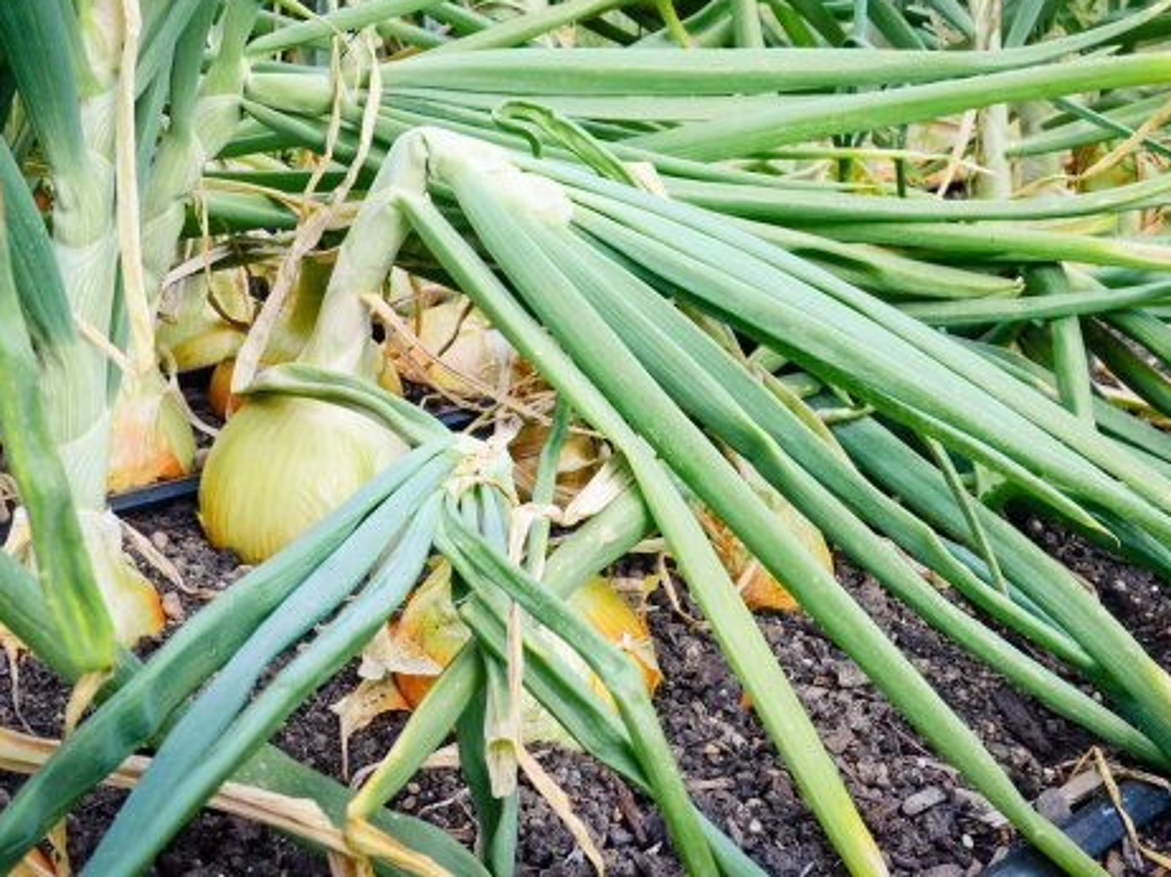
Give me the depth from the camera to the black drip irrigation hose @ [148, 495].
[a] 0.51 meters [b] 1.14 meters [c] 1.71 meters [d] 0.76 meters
b
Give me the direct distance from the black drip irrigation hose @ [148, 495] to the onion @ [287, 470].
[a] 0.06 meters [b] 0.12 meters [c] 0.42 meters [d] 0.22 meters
b
